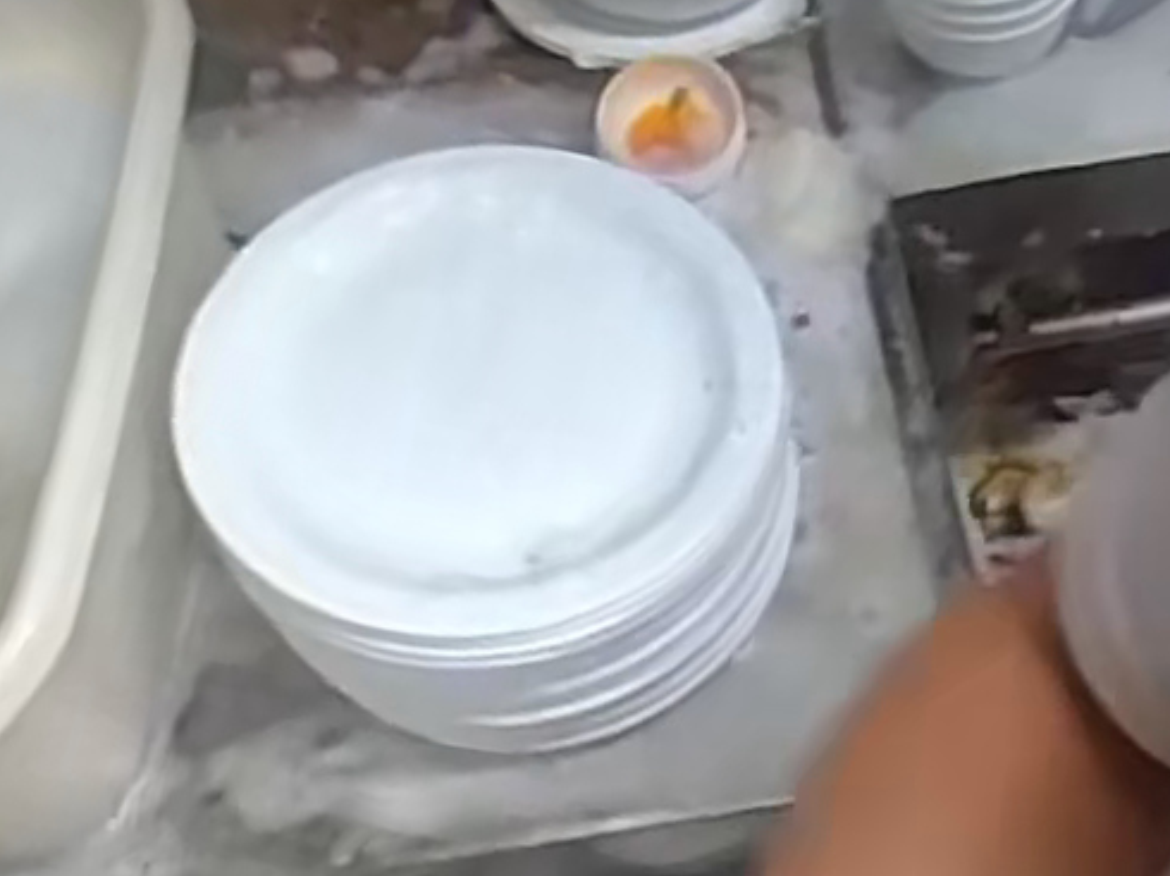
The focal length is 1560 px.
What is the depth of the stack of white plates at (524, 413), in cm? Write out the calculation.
Endpoints: (172, 448), (797, 448)
Real size ≈ 26.2 cm
Apparent size = 797 − 172 = 625 px
Distance = focal length × real size ÷ apparent size = 1560 × 26.2 ÷ 625 = 65.4 cm
